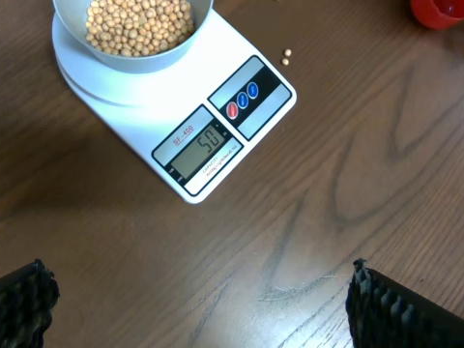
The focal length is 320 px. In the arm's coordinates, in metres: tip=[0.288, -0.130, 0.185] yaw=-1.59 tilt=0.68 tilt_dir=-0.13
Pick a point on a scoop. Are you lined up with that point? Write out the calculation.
Scoop: pixel (439, 14)
Where the gripper would land if it went straight down: (184, 257)
Error right in the picture ~ 0.260 m
Error up in the picture ~ 0.247 m
Picture right, in the arm's axes = (cos(yaw), sin(yaw)) = (cos(-1.59), sin(-1.59)) = (-0.019, -1.000)
Picture up, in the arm's axes = (-sin(yaw), cos(yaw)) = (1.000, -0.019)
Move = error right * picture right + error up * picture up = 0.260 * (-0.019, -1.000) + 0.247 * (1.000, -0.019) = (0.242, -0.265) m
New position = tip + move = (0.288, -0.130) + (0.242, -0.265) = (0.530, -0.395) m
Distance to move = sqrt(0.242**2 + (-0.265)**2) = 0.359 m
Lined up (within 0.02 m)? 0.359 >= 0.02, so no
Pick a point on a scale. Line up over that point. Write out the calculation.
Scale: pixel (192, 112)
Where the gripper would land if it went straight down: (184, 257)
Error right in the picture ~ 0.005 m
Error up in the picture ~ 0.128 m
Picture right, in the arm's axes = (cos(yaw), sin(yaw)) = (cos(-1.59), sin(-1.59)) = (-0.019, -1.000)
Picture up, in the arm's axes = (-sin(yaw), cos(yaw)) = (1.000, -0.019)
Move = error right * picture right + error up * picture up = 0.005 * (-0.019, -1.000) + 0.128 * (1.000, -0.019) = (0.128, -0.007) m
New position = tip + move = (0.288, -0.130) + (0.128, -0.007) = (0.416, -0.137) m
Distance to move = sqrt(0.128**2 + (-0.007)**2) = 0.128 m
Lined up to begin with (within 0.02 m)? 0.128 >= 0.02, so no
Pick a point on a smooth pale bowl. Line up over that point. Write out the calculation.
Smooth pale bowl: pixel (70, 14)
Where the gripper would land if it went straight down: (184, 257)
Error right in the picture ~ -0.092 m
Error up in the picture ~ 0.181 m
Picture right, in the arm's axes = (cos(yaw), sin(yaw)) = (cos(-1.59), sin(-1.59)) = (-0.019, -1.000)
Picture up, in the arm's axes = (-sin(yaw), cos(yaw)) = (1.000, -0.019)
Move = error right * picture right + error up * picture up = -0.092 * (-0.019, -1.000) + 0.181 * (1.000, -0.019) = (0.183, 0.089) m
New position = tip + move = (0.288, -0.130) + (0.183, 0.089) = (0.471, -0.041) m
Distance to move = sqrt(0.183**2 + 0.089**2) = 0.203 m
Lined up to begin with (within 0.02 m)? 0.203 >= 0.02, so no
